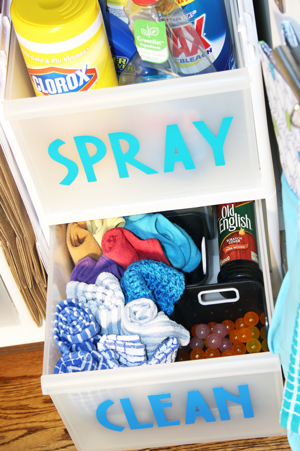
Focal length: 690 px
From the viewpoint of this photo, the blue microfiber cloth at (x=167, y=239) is 957 millimetres away.
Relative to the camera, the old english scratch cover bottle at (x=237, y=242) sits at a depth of 933 millimetres.
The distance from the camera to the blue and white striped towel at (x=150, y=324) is 852 millimetres.
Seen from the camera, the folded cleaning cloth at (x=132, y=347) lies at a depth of 836 millimetres.
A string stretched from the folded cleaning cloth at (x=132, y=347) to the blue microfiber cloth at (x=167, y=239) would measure 183 millimetres.
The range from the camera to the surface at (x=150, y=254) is 934 millimetres.
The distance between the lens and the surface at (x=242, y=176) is 836 millimetres.
